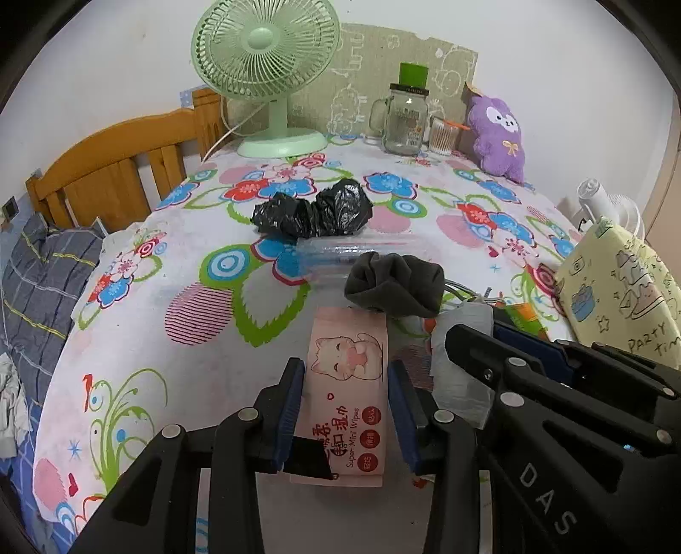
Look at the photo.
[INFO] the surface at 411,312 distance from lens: 0.134 meters
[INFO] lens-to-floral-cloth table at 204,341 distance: 0.156 meters
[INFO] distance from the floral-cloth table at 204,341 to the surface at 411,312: 0.132 meters
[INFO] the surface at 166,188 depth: 0.540 meters
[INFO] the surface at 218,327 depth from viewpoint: 0.164 meters
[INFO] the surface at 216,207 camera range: 0.269 meters
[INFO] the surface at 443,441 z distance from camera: 0.066 meters
